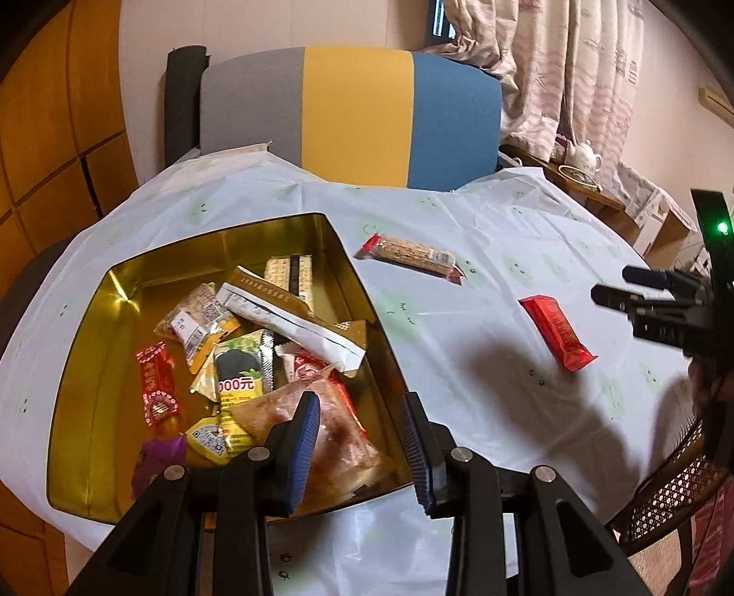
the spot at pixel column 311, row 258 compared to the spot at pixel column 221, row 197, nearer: The spot at pixel column 311, row 258.
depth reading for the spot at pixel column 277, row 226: 29.7 centimetres.
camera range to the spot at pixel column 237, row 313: 23.3 centimetres.
